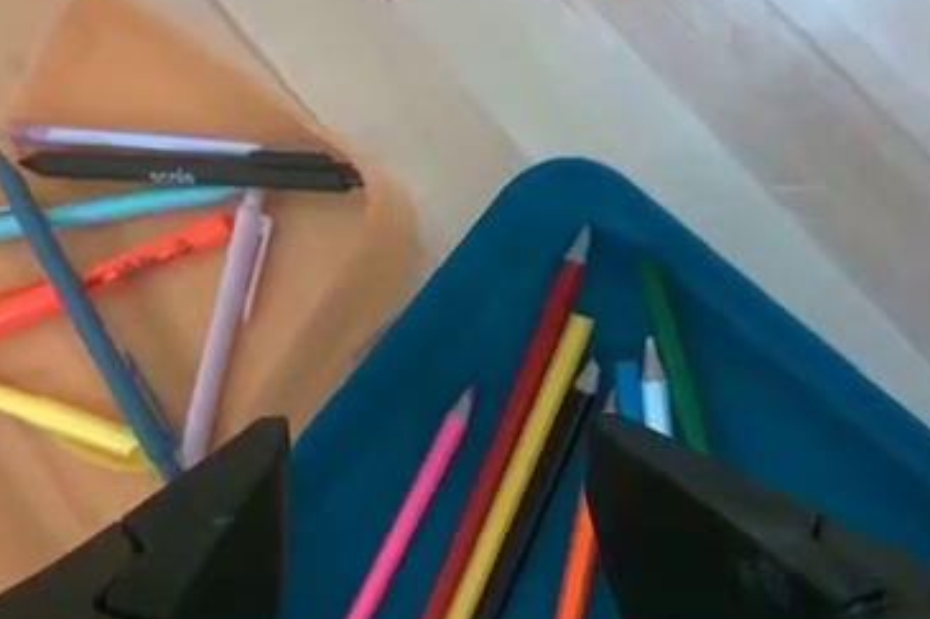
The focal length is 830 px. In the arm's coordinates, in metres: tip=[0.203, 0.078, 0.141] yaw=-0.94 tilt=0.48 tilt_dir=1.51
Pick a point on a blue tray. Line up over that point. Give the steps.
Blue tray: pixel (811, 429)
Going straight down, the gripper lands at: (578, 338)
Error right in the picture ~ 0.064 m
Error up in the picture ~ -0.024 m
Picture right, in the arm's axes = (cos(yaw), sin(yaw)) = (cos(-0.94), sin(-0.94)) = (0.590, -0.808)
Picture up, in the arm's axes = (-sin(yaw), cos(yaw)) = (0.808, 0.590)
Move = error right * picture right + error up * picture up = 0.064 * (0.590, -0.808) + (-0.024) * (0.808, 0.590) = (0.018, -0.066) m
Target = tip + move = (0.203, 0.078) + (0.018, -0.066) = (0.221, 0.012) m
Distance to move = sqrt(0.018**2 + (-0.066)**2) = 0.068 m
Lined up already (within 0.02 m)? 0.068 >= 0.02, so no
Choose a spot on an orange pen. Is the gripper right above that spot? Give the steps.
Orange pen: pixel (3, 312)
Going straight down, the gripper lands at: (578, 338)
Error right in the picture ~ -0.225 m
Error up in the picture ~ 0.001 m
Picture right, in the arm's axes = (cos(yaw), sin(yaw)) = (cos(-0.94), sin(-0.94)) = (0.590, -0.808)
Picture up, in the arm's axes = (-sin(yaw), cos(yaw)) = (0.808, 0.590)
Move = error right * picture right + error up * picture up = -0.225 * (0.590, -0.808) + 0.001 * (0.808, 0.590) = (-0.132, 0.182) m
Target = tip + move = (0.203, 0.078) + (-0.132, 0.182) = (0.071, 0.260) m
Distance to move = sqrt((-0.132)**2 + 0.182**2) = 0.225 m
Lined up (within 0.02 m)? 0.225 >= 0.02, so no
